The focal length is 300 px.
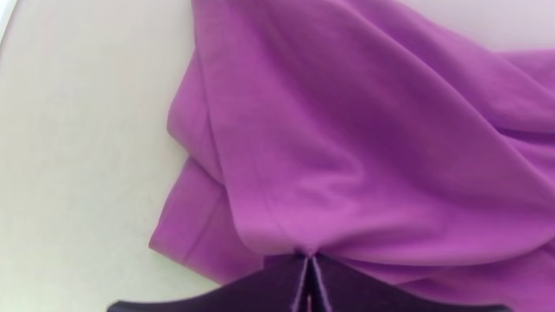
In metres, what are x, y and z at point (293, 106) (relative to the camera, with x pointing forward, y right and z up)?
(0.154, 0.008, 0.026)

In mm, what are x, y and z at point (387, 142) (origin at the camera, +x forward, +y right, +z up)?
(151, 58, 8)

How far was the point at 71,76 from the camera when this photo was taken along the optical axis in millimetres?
171

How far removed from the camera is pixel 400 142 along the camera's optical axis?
150 mm

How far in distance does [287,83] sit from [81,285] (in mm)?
175

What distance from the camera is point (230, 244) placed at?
147mm

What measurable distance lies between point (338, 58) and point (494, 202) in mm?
126

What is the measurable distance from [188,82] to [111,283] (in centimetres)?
12.6

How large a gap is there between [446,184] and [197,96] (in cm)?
14.8

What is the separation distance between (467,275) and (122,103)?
0.783ft

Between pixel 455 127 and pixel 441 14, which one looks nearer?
pixel 455 127

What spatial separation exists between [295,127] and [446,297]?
0.445 ft

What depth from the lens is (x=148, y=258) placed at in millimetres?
148

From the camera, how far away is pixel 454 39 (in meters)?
0.165

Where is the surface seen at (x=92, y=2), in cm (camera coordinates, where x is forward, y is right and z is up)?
(18.4, -15.2, 12.8)

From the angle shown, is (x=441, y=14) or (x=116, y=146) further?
(x=441, y=14)

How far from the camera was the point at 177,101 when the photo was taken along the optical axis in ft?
0.530

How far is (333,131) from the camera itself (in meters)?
0.154

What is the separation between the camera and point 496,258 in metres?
0.137

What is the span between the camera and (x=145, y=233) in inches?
5.95

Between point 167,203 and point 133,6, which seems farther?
point 133,6
